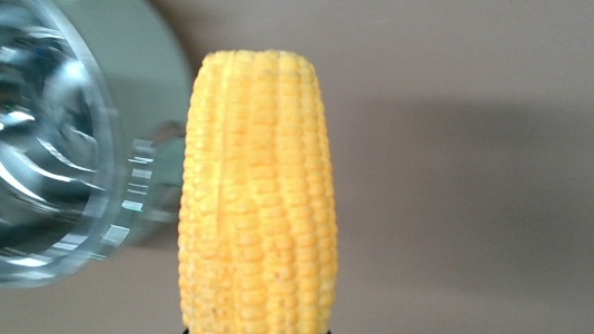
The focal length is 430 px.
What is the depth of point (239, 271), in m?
0.116
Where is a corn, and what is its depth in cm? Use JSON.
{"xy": [257, 213], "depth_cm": 11.7}
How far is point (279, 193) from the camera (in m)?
0.119
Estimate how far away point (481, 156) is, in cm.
35.4
